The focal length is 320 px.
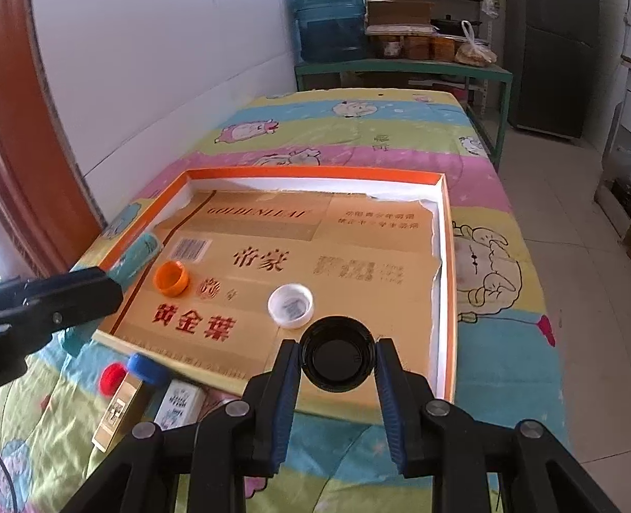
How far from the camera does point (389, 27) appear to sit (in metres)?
0.929

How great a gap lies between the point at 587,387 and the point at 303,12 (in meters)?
1.537

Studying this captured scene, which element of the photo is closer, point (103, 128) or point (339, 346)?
point (339, 346)

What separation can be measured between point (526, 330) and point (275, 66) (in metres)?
0.995

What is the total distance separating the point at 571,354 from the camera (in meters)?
0.633

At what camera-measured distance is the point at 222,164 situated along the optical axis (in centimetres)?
43.1

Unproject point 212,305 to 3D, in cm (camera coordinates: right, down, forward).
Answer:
(-8.0, 3.7, 23.4)

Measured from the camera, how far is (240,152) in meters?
0.457

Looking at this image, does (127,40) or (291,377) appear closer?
(291,377)

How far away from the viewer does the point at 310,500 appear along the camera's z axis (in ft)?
0.426

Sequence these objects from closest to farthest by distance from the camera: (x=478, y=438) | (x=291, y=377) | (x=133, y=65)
(x=478, y=438), (x=291, y=377), (x=133, y=65)

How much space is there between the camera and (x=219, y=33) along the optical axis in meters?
0.559

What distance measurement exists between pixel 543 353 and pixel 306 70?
1179mm

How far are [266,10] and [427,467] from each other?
1.072m

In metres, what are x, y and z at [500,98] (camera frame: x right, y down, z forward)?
(1.389, -1.240, 1.887)

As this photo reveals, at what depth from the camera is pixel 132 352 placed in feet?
0.605

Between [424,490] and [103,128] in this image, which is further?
[103,128]

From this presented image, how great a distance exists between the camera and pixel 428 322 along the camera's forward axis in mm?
200

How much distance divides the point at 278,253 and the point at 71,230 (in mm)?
298

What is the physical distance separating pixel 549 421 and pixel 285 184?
32.3 centimetres

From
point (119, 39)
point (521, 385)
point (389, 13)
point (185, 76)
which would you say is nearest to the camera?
point (521, 385)

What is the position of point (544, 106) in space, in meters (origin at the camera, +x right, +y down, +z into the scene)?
(1.508, -1.037, 1.518)

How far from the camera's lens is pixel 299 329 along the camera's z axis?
0.209 meters
